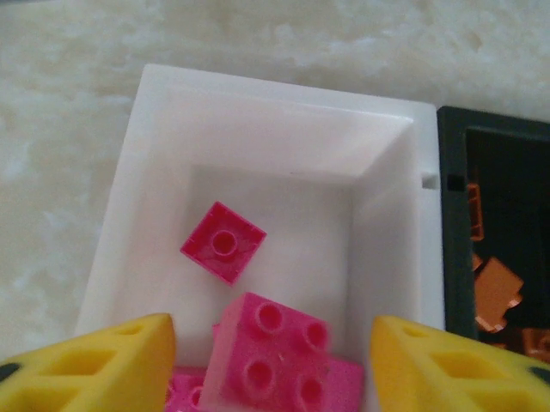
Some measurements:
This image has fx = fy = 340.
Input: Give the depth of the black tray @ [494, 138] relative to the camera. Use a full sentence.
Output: The z-distance from the camera to the black tray @ [494, 138] is 14.1 centimeters.
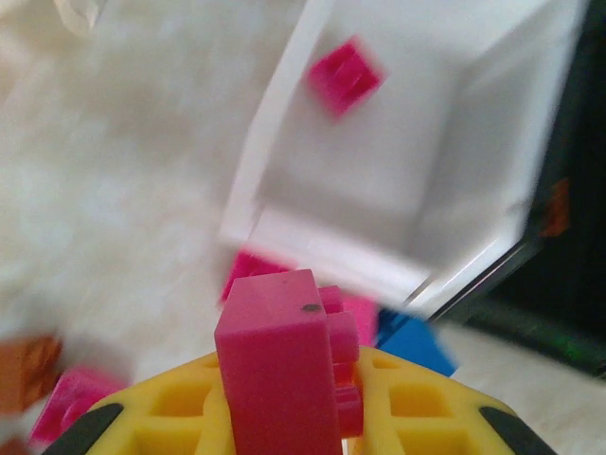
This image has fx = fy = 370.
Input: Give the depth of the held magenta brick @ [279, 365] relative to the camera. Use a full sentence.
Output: The z-distance from the camera to the held magenta brick @ [279, 365] is 6.5 centimeters.
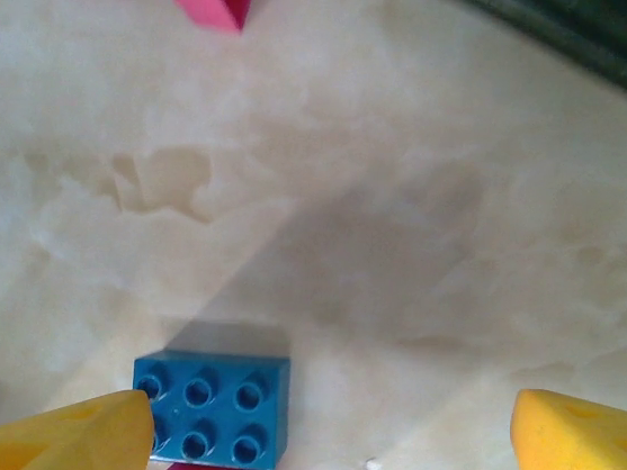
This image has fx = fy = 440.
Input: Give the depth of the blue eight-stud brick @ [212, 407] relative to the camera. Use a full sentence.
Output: The z-distance from the camera to the blue eight-stud brick @ [212, 407] is 13.7 centimeters.
